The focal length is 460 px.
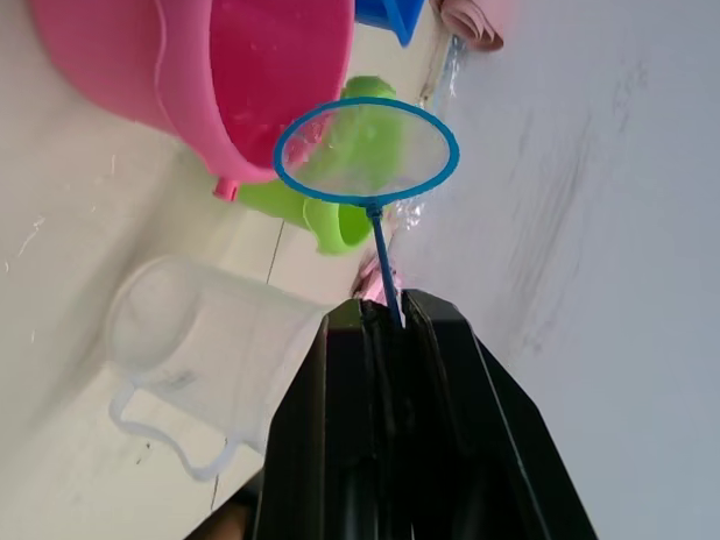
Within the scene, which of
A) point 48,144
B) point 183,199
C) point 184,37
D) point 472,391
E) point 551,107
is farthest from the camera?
point 551,107

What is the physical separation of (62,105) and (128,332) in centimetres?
12.6

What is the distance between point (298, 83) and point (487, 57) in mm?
621

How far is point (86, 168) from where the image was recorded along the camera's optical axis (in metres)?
0.214

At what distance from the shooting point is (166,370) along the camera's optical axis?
25.0 cm

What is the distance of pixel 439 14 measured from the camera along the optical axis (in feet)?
2.116

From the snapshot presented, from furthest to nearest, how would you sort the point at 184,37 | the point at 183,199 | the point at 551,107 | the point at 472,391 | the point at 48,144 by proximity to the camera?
the point at 551,107 → the point at 183,199 → the point at 48,144 → the point at 184,37 → the point at 472,391

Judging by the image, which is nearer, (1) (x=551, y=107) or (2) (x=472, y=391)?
(2) (x=472, y=391)

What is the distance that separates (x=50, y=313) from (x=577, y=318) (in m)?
0.672

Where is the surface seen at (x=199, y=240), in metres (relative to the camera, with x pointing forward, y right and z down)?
(0.306, -0.108, -0.020)

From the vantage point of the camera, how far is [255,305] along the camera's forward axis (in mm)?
248

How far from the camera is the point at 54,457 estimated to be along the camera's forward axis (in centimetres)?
25.6

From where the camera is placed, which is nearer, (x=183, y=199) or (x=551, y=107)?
(x=183, y=199)

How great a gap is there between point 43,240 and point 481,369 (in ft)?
0.722

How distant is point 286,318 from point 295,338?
14 millimetres

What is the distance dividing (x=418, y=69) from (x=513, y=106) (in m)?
0.178

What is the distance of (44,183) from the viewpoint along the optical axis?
0.199m

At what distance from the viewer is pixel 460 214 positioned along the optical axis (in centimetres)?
74.3

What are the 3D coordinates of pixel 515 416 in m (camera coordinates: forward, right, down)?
(0.062, 0.021, 0.020)

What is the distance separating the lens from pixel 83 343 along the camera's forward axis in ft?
0.818

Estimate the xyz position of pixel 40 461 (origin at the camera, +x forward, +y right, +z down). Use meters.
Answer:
(0.248, -0.176, 0.106)

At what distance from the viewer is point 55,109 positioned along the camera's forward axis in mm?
190

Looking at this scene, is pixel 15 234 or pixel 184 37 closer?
pixel 184 37
